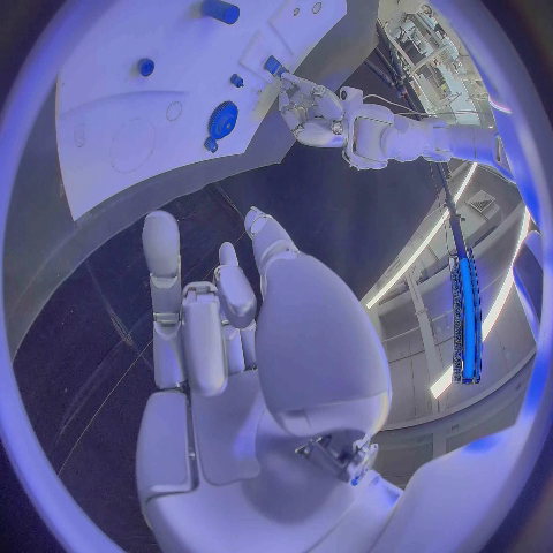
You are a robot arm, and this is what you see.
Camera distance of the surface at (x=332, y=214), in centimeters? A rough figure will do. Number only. 79
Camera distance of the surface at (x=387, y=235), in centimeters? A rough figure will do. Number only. 73
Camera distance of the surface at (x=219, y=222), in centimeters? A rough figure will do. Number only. 87
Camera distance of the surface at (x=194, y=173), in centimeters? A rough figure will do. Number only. 27
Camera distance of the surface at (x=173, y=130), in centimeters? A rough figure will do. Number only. 16
